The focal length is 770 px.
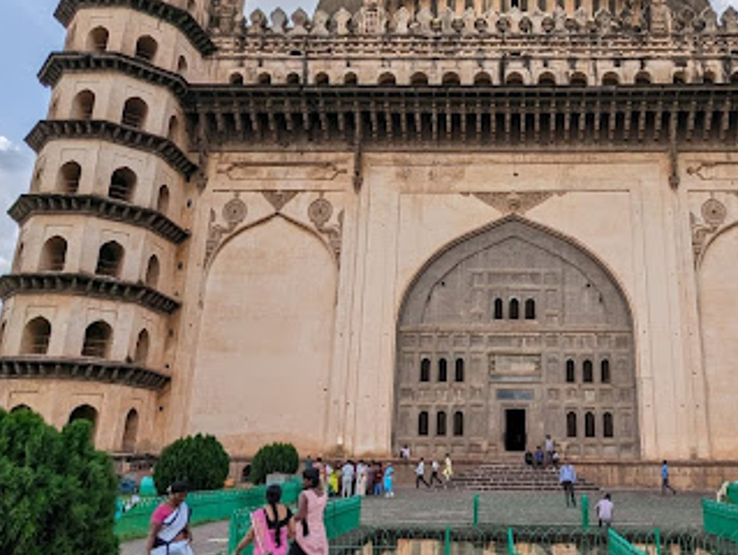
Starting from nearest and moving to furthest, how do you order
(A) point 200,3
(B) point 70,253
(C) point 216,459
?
(C) point 216,459 → (B) point 70,253 → (A) point 200,3

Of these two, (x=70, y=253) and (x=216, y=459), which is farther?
(x=70, y=253)

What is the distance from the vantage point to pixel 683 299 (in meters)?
20.5

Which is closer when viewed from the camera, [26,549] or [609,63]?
[26,549]

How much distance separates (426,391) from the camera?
21.6 metres

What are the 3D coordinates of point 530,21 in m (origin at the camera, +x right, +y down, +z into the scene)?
(5.06, -8.01, 23.30)

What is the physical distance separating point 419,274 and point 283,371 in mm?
4579

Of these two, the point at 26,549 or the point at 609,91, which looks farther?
the point at 609,91

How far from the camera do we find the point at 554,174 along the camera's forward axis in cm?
2213

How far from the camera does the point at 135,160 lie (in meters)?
21.6

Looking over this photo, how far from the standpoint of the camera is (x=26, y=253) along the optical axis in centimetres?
2080

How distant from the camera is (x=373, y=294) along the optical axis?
71.9ft

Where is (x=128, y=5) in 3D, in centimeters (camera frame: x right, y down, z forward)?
(-659, -763, 2238)

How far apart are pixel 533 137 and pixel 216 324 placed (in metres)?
10.5

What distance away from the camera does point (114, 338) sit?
20548 millimetres

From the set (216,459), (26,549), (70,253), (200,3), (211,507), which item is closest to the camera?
(26,549)

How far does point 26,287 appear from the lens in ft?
67.0

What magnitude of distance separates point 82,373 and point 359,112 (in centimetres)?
991

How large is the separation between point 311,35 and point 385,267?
791 centimetres

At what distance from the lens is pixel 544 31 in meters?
23.0

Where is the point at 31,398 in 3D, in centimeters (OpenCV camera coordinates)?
(-772, 276, 1962)

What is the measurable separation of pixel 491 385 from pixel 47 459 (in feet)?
57.0

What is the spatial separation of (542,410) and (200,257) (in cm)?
1060
